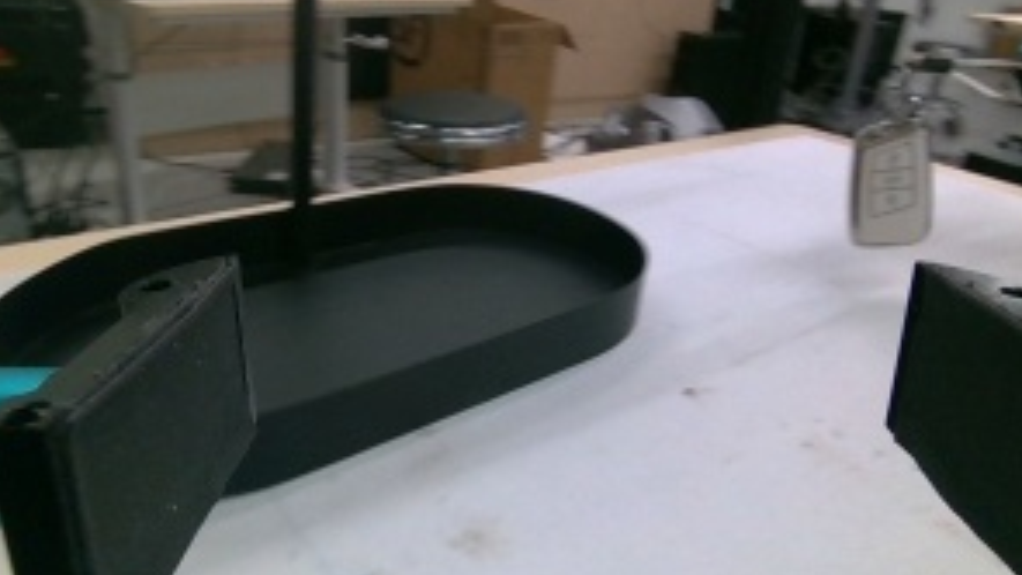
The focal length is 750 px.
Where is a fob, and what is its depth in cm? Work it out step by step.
Pixel: (892, 171)
Opposite edges: (892, 119), (892, 244)
Span in the image = 244 - 119 = 125 px
Actual span ≈ 7.3 cm
Depth = focal length · actual span / span in the image = 750 · 7.3 / 125 = 43.8 cm
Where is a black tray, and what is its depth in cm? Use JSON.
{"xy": [455, 289], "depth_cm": 38.8}
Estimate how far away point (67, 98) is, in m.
2.324
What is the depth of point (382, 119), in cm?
144.7
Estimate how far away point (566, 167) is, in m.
0.662
